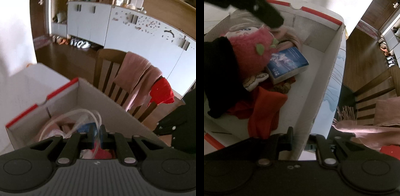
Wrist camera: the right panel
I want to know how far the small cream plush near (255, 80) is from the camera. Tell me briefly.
Looks like 148 millimeters.
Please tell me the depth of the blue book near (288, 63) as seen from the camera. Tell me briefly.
Close to 185 millimeters.
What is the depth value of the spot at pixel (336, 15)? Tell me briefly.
About 386 millimeters.
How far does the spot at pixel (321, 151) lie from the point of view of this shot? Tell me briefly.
66 millimeters.
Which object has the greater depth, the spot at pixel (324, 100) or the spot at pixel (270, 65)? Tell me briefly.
The spot at pixel (324, 100) is further.
